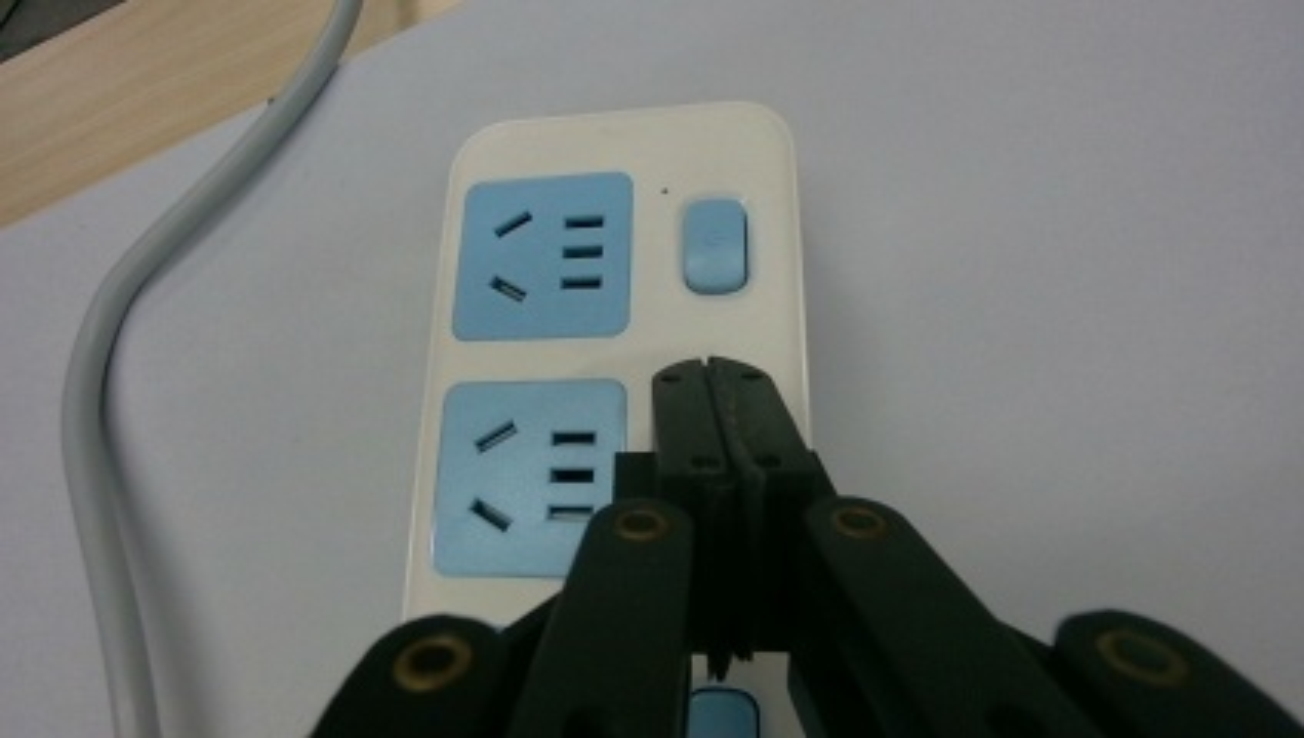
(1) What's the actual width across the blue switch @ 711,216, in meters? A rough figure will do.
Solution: 0.01
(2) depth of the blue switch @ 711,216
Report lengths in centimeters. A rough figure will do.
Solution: 12
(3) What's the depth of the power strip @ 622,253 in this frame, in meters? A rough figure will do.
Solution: 0.13
